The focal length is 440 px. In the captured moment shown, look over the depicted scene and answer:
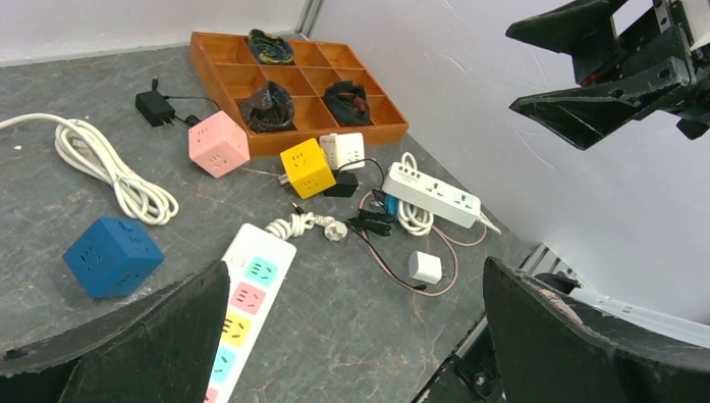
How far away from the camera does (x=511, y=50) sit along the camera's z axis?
2.627 ft

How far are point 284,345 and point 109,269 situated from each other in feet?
0.690

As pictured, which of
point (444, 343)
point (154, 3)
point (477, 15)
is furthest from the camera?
point (477, 15)

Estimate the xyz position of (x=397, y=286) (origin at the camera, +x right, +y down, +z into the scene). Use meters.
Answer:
(0.064, 0.127, 0.658)

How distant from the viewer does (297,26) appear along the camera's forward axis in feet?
3.450

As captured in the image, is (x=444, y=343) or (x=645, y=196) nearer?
(x=444, y=343)

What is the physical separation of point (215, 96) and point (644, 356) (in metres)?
0.751

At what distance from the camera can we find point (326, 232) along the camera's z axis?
0.650 meters

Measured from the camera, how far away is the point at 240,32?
0.936 meters

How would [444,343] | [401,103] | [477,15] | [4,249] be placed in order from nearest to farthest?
[4,249] → [444,343] → [477,15] → [401,103]

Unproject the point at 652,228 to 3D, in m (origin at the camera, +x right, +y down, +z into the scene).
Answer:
(0.518, 0.046, 0.755)

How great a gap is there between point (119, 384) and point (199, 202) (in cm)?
55.4

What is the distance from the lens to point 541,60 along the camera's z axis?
0.775m

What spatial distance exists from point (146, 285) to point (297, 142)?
1.075ft

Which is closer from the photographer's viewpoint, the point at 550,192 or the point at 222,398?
the point at 222,398

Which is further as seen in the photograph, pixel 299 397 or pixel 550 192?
pixel 550 192

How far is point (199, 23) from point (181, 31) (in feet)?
0.124

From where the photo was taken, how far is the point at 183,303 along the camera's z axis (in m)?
0.110

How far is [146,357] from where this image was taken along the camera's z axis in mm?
90

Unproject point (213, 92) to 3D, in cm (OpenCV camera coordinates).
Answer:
(-23.6, -18.1, 73.8)

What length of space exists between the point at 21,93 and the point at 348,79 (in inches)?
22.09

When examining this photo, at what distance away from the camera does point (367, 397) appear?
0.524 metres

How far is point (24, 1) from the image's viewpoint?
606 mm
